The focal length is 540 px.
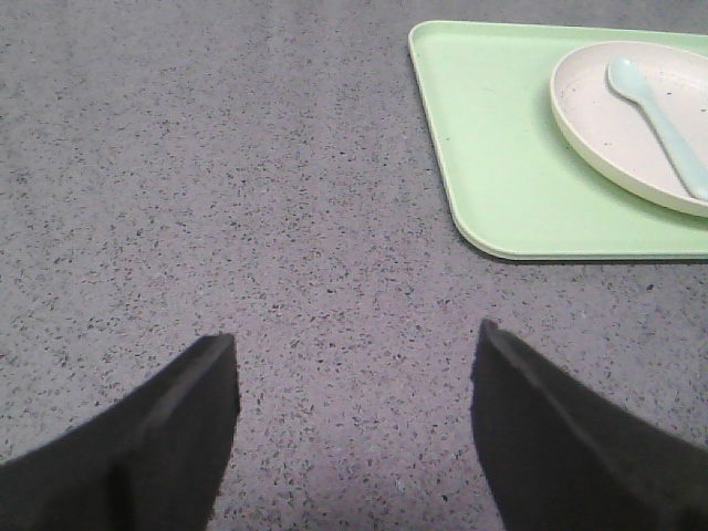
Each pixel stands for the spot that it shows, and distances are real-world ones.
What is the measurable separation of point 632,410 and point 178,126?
0.329 meters

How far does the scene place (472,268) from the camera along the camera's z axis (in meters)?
0.327

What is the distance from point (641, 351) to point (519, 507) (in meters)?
0.246

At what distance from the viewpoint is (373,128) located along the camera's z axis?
15.87 inches

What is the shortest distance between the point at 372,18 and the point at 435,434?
389mm

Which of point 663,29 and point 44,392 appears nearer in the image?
point 44,392

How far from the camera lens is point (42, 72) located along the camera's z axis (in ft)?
1.328

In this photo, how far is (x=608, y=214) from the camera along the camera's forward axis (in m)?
0.367

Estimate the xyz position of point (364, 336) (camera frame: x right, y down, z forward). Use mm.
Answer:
(5, 51, 289)

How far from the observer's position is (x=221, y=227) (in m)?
0.326

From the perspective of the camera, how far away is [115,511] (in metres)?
0.068

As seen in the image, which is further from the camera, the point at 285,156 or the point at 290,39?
the point at 290,39

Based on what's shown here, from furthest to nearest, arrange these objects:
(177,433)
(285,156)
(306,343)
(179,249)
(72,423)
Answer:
(285,156), (179,249), (306,343), (72,423), (177,433)

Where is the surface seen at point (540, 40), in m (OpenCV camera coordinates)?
(0.171, -0.185, 0.505)

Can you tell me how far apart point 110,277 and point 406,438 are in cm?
17.8

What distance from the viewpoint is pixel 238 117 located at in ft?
1.294

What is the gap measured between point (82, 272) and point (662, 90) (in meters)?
0.463

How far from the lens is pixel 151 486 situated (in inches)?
3.00

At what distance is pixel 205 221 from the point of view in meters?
0.328

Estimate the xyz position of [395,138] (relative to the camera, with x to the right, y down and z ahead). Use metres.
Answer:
(0.030, -0.075, 0.398)

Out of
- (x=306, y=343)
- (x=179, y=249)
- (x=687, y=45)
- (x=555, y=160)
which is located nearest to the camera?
(x=306, y=343)

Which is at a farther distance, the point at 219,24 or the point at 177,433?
the point at 219,24

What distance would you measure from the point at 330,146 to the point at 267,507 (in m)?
0.237
